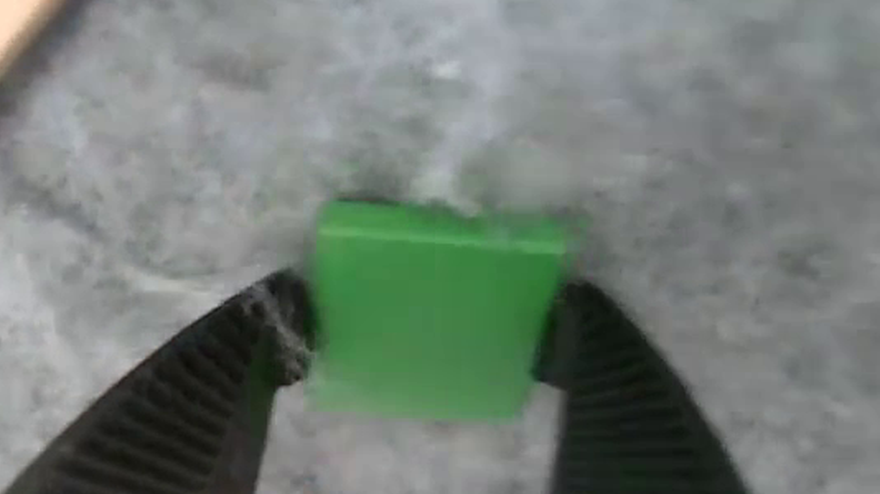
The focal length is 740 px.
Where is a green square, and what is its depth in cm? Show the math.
Position in the image: (430, 298)
Edge pixels: (313, 302), (543, 325)
Size in the image = √((543 - 313)² + (325 - 302)²) = 231 px
Physical size ≈ 3.5 cm
Distance from the camera = focal length × physical size / size in the image = 740 × 3.5 / 231 = 11.2 cm
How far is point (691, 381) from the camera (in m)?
0.124
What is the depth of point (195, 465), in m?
0.088
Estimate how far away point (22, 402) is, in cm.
13.1
